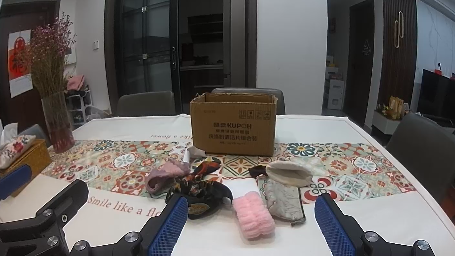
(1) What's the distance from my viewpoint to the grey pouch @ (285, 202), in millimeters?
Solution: 376mm
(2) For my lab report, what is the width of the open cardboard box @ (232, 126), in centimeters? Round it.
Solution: 23cm
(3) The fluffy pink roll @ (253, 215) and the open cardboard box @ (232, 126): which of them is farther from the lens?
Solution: the open cardboard box
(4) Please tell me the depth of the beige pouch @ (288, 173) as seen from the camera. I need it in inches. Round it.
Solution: 18in
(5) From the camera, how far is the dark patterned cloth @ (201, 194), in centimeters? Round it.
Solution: 37cm
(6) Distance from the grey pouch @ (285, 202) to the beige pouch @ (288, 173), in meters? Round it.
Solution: 0.09m
